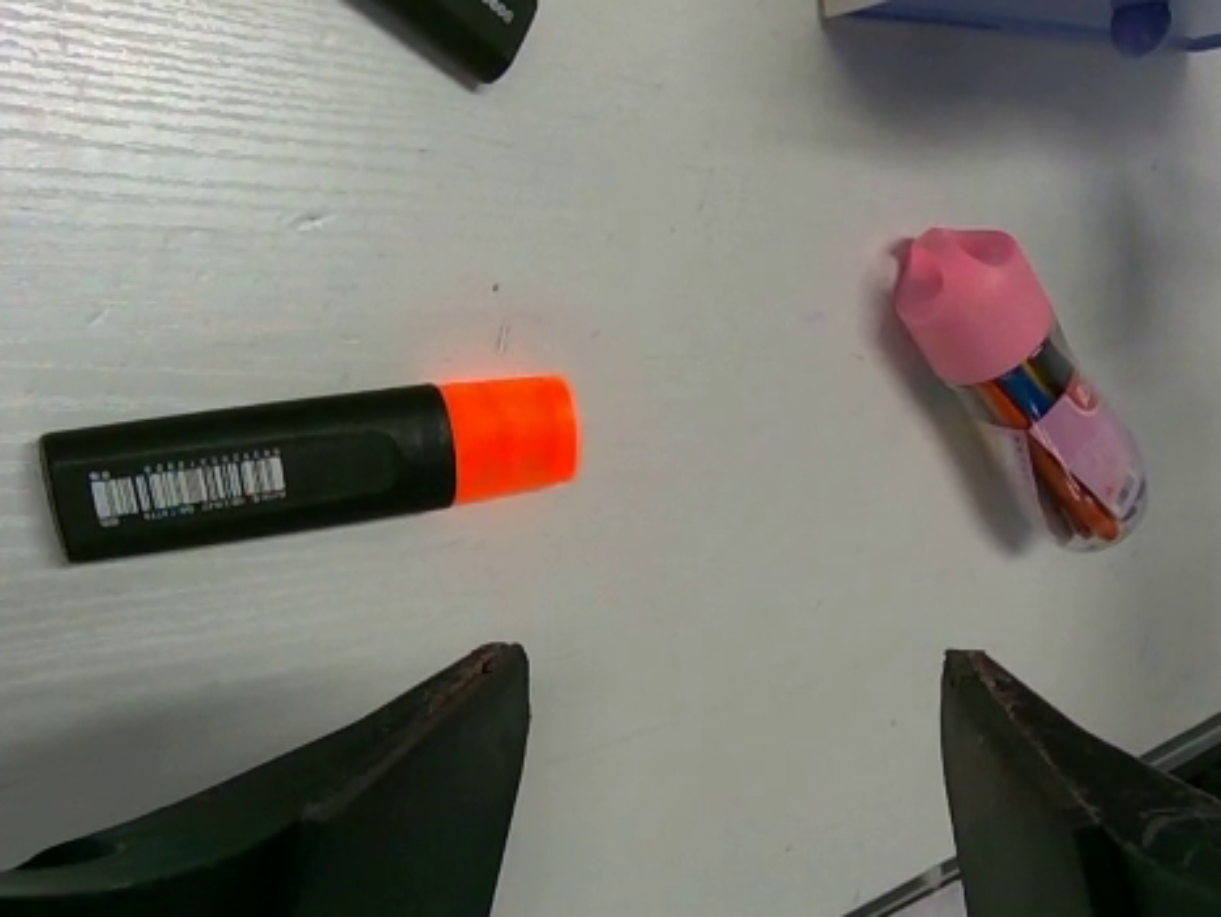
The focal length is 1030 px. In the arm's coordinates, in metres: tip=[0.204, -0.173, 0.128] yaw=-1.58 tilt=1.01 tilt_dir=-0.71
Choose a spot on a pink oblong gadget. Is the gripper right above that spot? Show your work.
Pink oblong gadget: pixel (976, 310)
Spot straight below the gripper: (376, 564)
Error right in the image ≈ 0.172 m
Error up in the image ≈ 0.061 m
Image right, in the arm's axes = (cos(yaw), sin(yaw)) = (cos(-1.58), sin(-1.58)) = (-0.009, -1.000)
Image up, in the arm's axes = (-sin(yaw), cos(yaw)) = (1.000, -0.009)
Move = error right × image right + error up × image up = 0.172 × (-0.009, -1.000) + 0.061 × (1.000, -0.009) = (0.059, -0.173) m
Target = tip + move = (0.204, -0.173) + (0.059, -0.173) = (0.263, -0.346) m
Distance to move = √(0.059² + (-0.173)²) = 0.183 m
Lined up (within 0.02 m)? 0.183 ≥ 0.02, so no
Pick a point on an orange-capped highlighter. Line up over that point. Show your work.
Orange-capped highlighter: pixel (276, 467)
Spot straight below the gripper: (376, 564)
Error right in the image ≈ -0.024 m
Error up in the image ≈ 0.025 m
Image right, in the arm's axes = (cos(yaw), sin(yaw)) = (cos(-1.58), sin(-1.58)) = (-0.009, -1.000)
Image up, in the arm's axes = (-sin(yaw), cos(yaw)) = (1.000, -0.009)
Move = error right × image right + error up × image up = -0.024 × (-0.009, -1.000) + 0.025 × (1.000, -0.009) = (0.025, 0.024) m
Target = tip + move = (0.204, -0.173) + (0.025, 0.024) = (0.229, -0.149) m
Distance to move = √(0.025² + 0.024²) = 0.035 m
Lined up already (within 0.02 m)? 0.035 ≥ 0.02, so no
